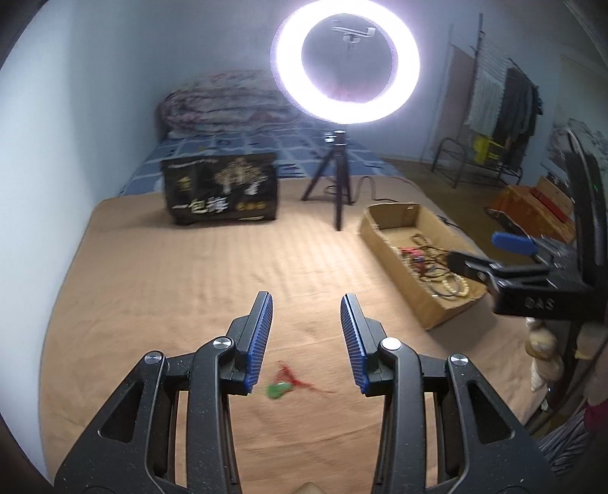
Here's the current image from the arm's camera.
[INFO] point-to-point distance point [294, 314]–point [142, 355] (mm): 229
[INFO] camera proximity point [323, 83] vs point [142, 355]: point [142, 355]
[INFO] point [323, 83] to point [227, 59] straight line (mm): 1162
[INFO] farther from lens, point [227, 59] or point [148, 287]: point [227, 59]
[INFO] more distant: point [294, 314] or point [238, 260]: point [238, 260]
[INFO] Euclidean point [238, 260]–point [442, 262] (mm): 407
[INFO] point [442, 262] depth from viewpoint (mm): 431
